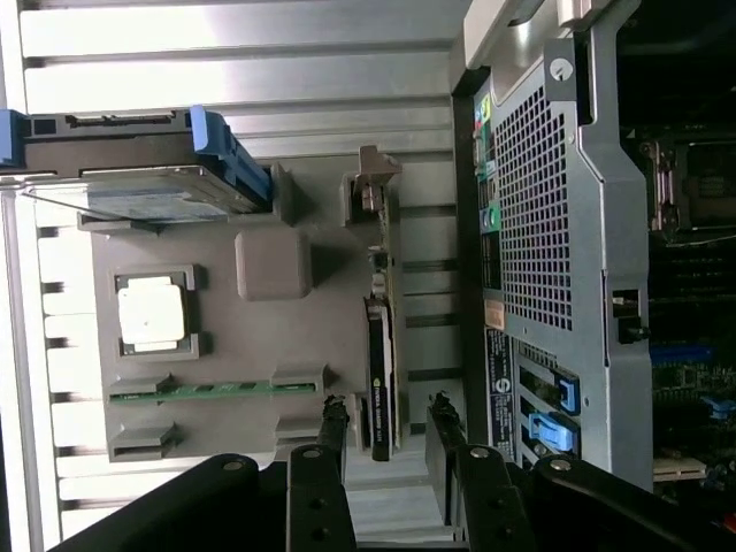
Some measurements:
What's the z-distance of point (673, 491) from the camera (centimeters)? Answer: 31.6 centimeters or so.
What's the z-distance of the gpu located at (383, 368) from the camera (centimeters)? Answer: 24.9 centimeters or so.
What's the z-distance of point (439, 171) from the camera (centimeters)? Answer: 32.7 centimeters or so.
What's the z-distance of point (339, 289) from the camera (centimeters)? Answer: 32.4 centimeters or so.
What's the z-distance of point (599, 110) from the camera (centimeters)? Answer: 17.5 centimeters or so.
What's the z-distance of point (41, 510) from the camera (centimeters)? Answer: 33.0 centimeters or so.
